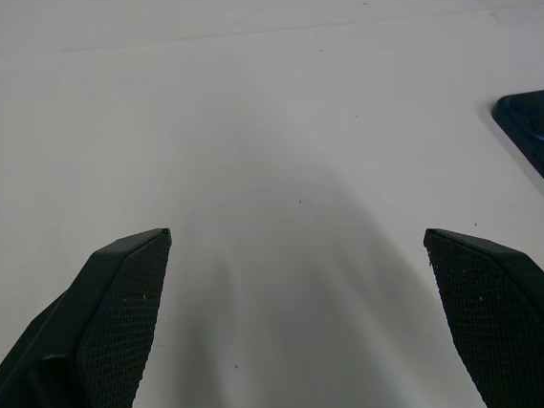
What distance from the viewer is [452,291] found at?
0.089m

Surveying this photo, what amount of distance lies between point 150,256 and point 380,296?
3.50 inches

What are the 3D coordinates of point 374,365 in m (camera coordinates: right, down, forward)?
(0.034, 0.054, 0.124)

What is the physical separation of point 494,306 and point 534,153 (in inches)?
5.88

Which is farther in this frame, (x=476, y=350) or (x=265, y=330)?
(x=265, y=330)

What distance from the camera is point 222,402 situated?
0.116 metres

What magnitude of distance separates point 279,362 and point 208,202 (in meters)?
0.074

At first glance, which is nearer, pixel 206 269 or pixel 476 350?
pixel 476 350

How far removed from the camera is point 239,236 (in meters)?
0.155

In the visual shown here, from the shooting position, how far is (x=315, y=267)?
14.7 centimetres

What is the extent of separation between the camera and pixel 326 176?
0.571 ft

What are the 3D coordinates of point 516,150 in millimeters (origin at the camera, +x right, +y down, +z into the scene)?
(122, -27, 189)

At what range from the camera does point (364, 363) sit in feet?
0.408

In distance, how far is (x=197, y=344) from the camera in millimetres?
127

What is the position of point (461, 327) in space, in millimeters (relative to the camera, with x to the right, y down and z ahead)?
(42, 28, 84)

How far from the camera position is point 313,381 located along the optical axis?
0.398ft

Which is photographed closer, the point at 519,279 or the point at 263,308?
the point at 519,279

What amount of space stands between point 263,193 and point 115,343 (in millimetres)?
109

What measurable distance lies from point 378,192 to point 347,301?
5.5cm

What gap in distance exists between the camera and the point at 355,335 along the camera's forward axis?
130 millimetres

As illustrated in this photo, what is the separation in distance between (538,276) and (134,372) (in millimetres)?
80
